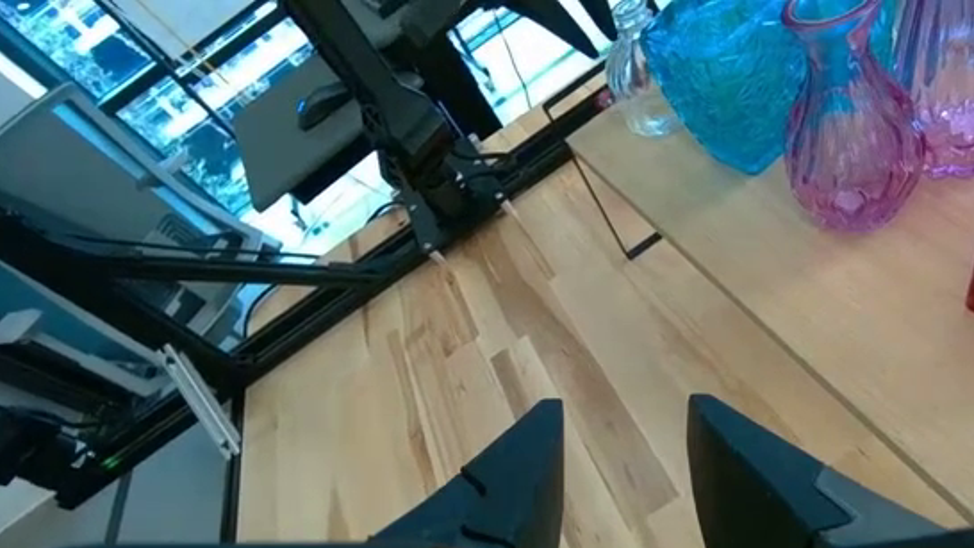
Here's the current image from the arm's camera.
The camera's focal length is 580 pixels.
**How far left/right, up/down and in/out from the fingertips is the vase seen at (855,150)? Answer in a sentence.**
Move the gripper 0.113 m to the right, 0.037 m up and 0.167 m forward.

